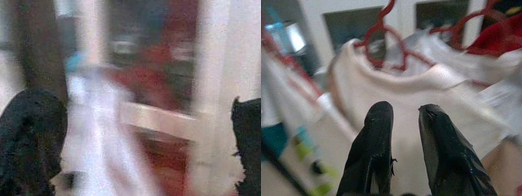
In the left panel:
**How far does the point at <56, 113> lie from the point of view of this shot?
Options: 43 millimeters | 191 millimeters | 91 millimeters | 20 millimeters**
91 millimeters

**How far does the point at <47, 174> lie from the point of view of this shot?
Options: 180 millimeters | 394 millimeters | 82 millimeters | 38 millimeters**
82 millimeters

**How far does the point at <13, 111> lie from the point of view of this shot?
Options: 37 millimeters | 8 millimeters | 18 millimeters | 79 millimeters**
79 millimeters

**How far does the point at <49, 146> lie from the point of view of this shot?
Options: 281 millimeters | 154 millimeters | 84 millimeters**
84 millimeters

